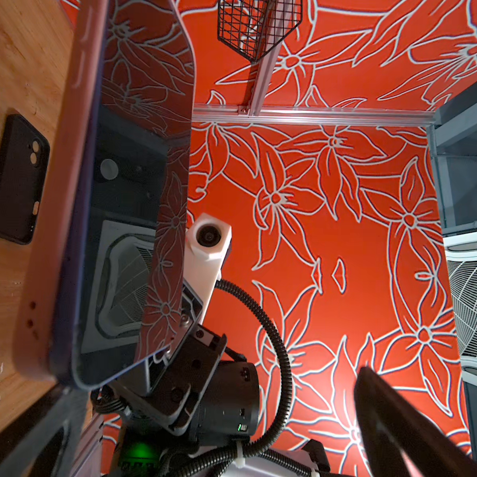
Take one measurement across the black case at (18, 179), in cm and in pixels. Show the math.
Physical span ≈ 15.4 cm
Edges: (6, 239), (31, 124)
Apparent span = √((31 − 6)² + (239 − 124)²) = 118 px
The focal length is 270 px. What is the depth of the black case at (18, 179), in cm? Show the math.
Depth = focal length × physical span / apparent span = 270 × 15.4 / 118 = 35.2 cm
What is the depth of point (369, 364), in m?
0.700
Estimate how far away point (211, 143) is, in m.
0.786
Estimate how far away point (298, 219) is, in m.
0.757
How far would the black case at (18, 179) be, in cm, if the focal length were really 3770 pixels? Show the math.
Depth = focal length × physical span / apparent span = 3770 × 15.4 / 118 = 492.0 cm
